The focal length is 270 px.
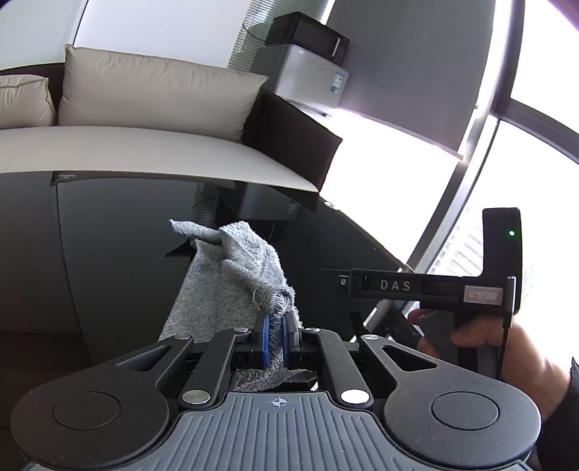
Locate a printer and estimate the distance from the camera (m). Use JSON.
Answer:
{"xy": [311, 77], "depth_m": 1.335}

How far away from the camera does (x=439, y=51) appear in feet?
2.88

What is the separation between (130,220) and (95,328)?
183 mm

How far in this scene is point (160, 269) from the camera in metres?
0.27

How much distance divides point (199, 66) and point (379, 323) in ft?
4.06

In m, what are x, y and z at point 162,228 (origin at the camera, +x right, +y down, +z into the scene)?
(-0.148, -0.033, 0.329)

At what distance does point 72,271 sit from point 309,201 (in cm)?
49.7

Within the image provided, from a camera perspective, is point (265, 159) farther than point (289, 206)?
Yes

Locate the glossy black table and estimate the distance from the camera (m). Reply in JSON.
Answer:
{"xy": [108, 253], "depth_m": 0.255}

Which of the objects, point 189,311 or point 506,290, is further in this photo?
point 189,311

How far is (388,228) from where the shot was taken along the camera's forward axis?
4.439 ft

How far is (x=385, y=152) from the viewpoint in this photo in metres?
1.31

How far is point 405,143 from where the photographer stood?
1.19 m

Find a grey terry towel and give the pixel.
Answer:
[232,279]

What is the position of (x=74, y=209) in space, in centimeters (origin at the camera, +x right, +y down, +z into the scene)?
(-28.4, -6.2, 29.8)

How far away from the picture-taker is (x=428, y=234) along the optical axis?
1.14 m

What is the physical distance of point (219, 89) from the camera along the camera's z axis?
1031 millimetres

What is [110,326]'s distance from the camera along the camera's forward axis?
18.6cm

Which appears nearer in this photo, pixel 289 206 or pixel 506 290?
pixel 506 290

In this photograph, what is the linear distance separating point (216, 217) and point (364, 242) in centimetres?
28.4
